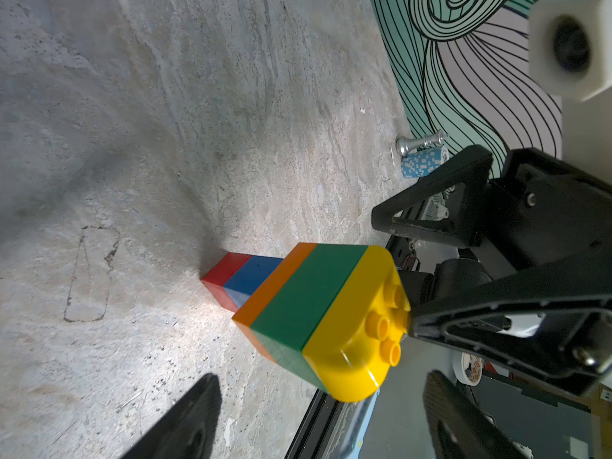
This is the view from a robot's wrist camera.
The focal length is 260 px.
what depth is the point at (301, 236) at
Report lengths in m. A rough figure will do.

That's 0.29 metres.

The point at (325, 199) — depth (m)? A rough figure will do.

Estimated at 0.31 metres.

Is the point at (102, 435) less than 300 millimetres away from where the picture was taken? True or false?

True.

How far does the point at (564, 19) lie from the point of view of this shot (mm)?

89 millimetres, roughly.

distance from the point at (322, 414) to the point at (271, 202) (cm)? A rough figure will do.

Straight line: 24 centimetres.

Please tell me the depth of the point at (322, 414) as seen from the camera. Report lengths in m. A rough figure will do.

It's roughly 0.30 metres from the lens.

